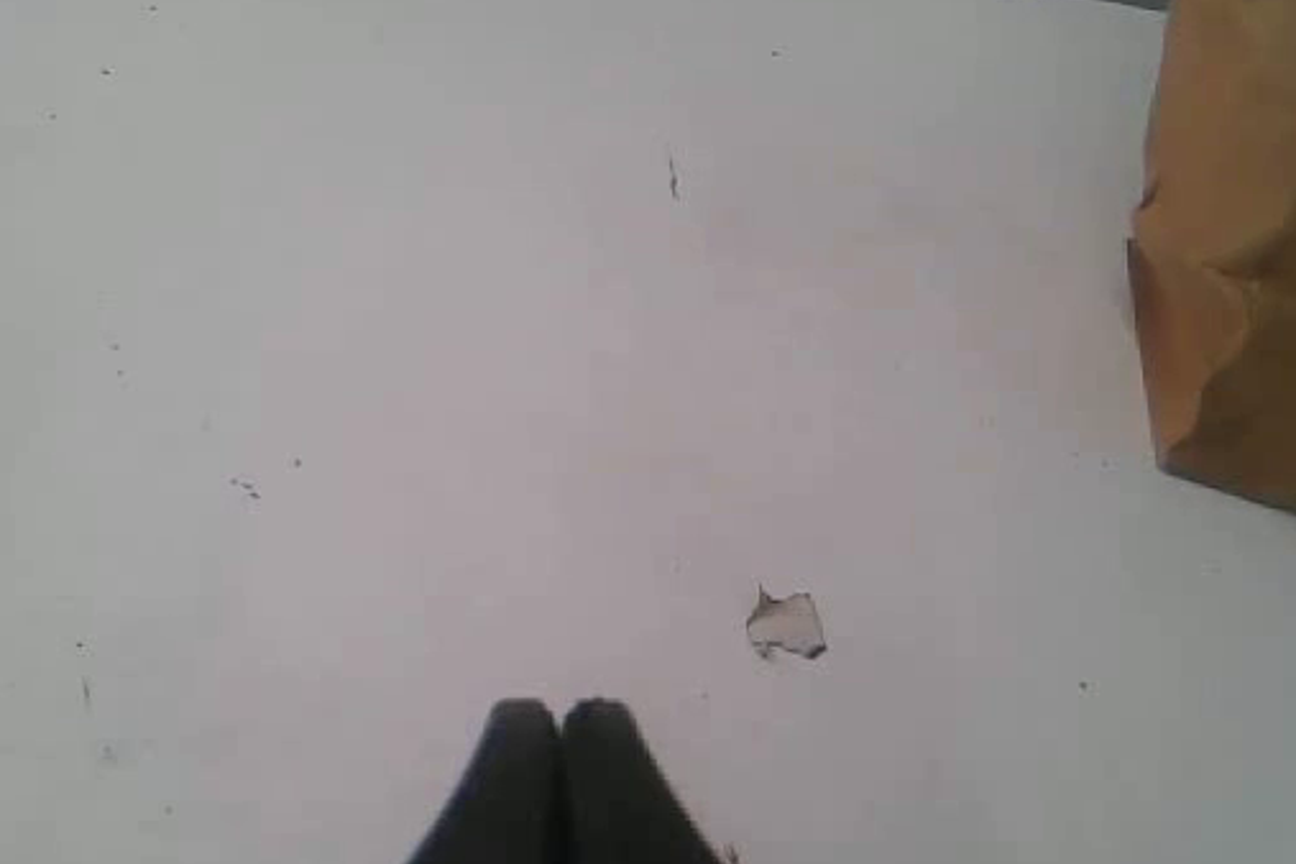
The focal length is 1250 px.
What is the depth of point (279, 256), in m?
0.395
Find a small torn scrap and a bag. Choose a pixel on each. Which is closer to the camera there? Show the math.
Small torn scrap: pixel (783, 622), depth ≈ 31.9 cm
Bag: pixel (1248, 226), depth ≈ 36.2 cm
Compare the depths: 31.9 < 36.2
Closer: small torn scrap
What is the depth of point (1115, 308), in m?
0.458
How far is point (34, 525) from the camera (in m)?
0.301
